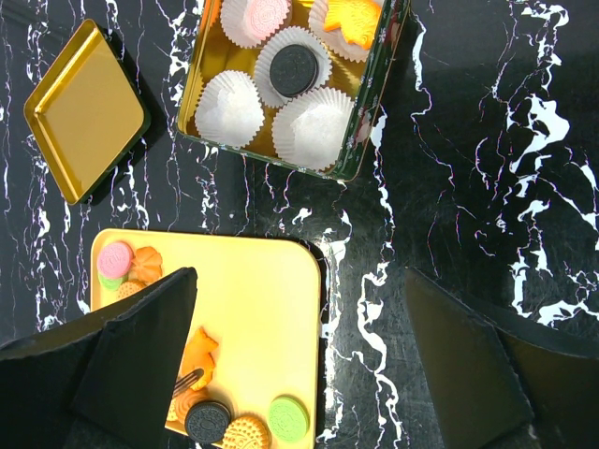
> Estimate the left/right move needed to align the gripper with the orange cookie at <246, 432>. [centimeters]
5.5 to the left
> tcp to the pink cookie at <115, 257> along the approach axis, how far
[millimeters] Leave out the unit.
174
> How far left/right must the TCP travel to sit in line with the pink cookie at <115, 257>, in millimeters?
222 to the left
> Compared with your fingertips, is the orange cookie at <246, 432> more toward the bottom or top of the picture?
bottom
